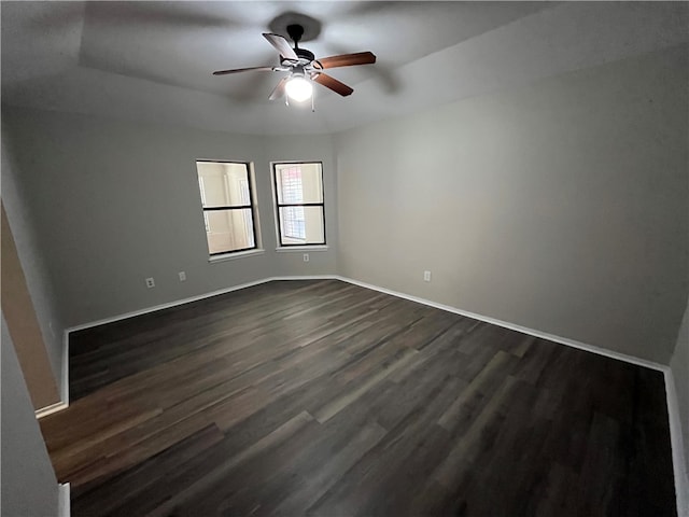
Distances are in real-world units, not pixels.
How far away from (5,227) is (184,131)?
2.41 metres

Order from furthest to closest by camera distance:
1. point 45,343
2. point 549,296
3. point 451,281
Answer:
point 451,281 > point 549,296 > point 45,343

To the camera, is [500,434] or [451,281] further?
[451,281]

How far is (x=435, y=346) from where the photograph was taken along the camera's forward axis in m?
2.72

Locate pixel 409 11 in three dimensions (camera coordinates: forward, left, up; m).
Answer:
(1.96, -0.45, 1.71)

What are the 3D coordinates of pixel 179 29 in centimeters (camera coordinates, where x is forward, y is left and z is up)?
(206, 120, 167)

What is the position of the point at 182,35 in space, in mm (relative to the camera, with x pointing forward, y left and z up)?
(2133, 1220, 1682)

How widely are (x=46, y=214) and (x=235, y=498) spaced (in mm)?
3382

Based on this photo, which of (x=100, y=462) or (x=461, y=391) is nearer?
(x=100, y=462)

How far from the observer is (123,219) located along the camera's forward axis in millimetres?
3396

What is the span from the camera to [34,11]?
1.62 metres

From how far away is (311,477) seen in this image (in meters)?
1.51

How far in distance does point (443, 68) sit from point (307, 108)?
1.85 m

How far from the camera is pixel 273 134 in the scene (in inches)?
172

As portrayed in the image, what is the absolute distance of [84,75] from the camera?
2576mm

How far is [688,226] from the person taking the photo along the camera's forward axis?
2.03 metres

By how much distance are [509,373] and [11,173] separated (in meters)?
4.36

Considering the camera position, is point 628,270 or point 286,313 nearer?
point 628,270

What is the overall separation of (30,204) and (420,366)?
13.3 feet

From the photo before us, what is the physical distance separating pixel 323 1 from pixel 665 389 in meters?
3.64

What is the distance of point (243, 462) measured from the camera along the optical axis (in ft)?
5.24

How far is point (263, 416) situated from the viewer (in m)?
1.93

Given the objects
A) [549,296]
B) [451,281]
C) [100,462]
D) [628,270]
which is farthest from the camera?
[451,281]
